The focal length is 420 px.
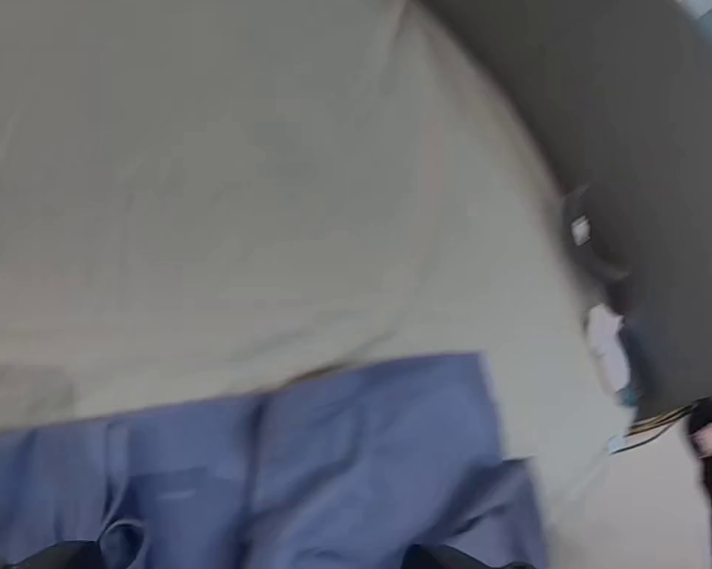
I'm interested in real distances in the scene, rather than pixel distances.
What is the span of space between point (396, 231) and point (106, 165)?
0.226 meters

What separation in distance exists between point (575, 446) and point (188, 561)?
0.472 metres

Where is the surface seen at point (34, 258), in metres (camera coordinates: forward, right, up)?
(0.154, -0.145, 0.018)

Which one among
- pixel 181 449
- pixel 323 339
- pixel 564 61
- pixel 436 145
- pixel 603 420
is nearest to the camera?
pixel 181 449

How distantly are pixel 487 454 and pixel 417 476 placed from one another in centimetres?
8.5

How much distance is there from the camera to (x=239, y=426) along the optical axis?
0.189 metres

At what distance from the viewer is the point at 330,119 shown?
368mm

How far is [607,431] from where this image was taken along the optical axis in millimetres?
566

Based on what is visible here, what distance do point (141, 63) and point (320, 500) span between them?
310 millimetres

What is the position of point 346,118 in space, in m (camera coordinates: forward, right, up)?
(0.386, -0.004, 0.158)

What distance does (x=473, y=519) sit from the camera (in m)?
0.259

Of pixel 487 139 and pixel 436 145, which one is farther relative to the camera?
pixel 487 139

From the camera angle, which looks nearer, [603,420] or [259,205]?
[259,205]

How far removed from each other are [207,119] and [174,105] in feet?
0.081

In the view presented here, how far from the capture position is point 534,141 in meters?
0.848

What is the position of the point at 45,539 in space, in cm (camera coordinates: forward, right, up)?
(10.8, -11.6, -9.6)

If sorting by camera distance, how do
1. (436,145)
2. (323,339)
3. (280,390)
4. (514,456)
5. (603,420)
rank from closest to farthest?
(280,390) → (323,339) → (514,456) → (436,145) → (603,420)

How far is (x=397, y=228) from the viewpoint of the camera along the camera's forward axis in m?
0.355

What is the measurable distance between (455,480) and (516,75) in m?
0.896

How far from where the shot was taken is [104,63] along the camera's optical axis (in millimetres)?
232

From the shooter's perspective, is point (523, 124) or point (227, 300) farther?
point (523, 124)

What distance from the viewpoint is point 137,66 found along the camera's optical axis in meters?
0.251

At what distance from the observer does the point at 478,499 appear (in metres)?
0.268
